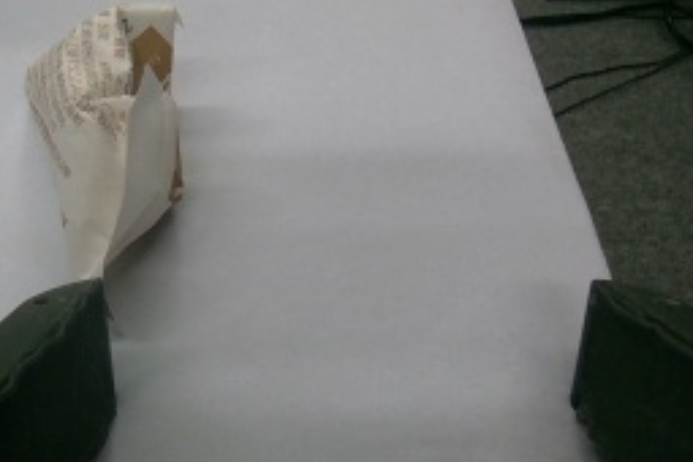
The paper located at (101, 107) — how wide is it in reality in cm? Answer in a sentence.
Answer: To grasp the paper located at (101, 107), the gripper must open about 2.3 cm.
What's the camera's distance to the paper located at (101, 107) in cm? Answer in a sentence.
Answer: In camera coordinates, the paper located at (101, 107) has a depth of 9.7 cm.
